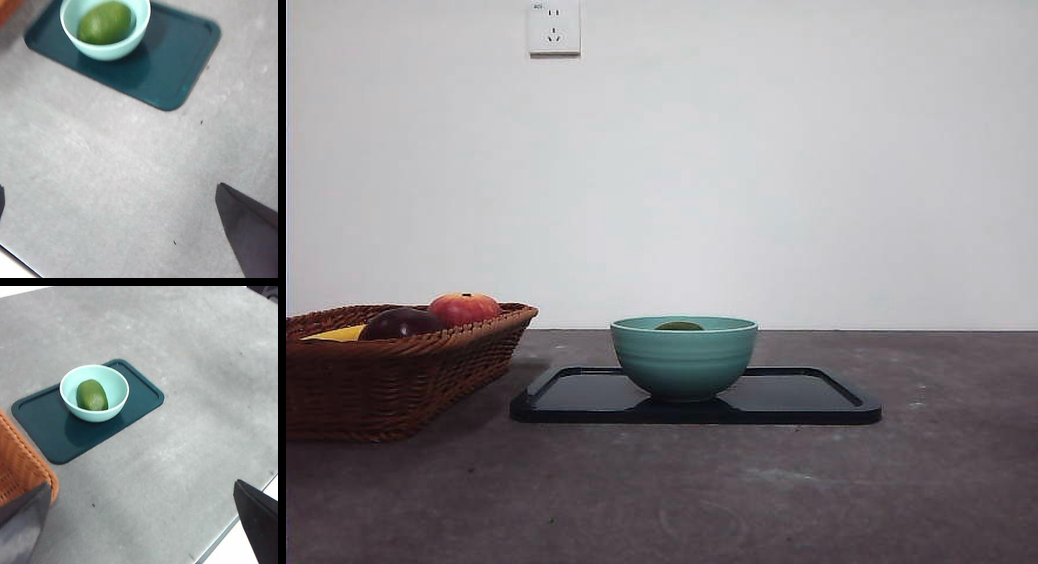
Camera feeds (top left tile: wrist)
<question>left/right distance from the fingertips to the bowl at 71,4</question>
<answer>5.2 centimeters left</answer>
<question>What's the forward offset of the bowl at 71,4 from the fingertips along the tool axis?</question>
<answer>about 32.4 centimeters</answer>
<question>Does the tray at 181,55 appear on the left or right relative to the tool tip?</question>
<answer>right</answer>
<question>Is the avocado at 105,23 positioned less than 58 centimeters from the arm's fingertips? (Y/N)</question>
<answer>Y</answer>
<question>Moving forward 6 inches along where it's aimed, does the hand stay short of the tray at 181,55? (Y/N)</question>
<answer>Y</answer>
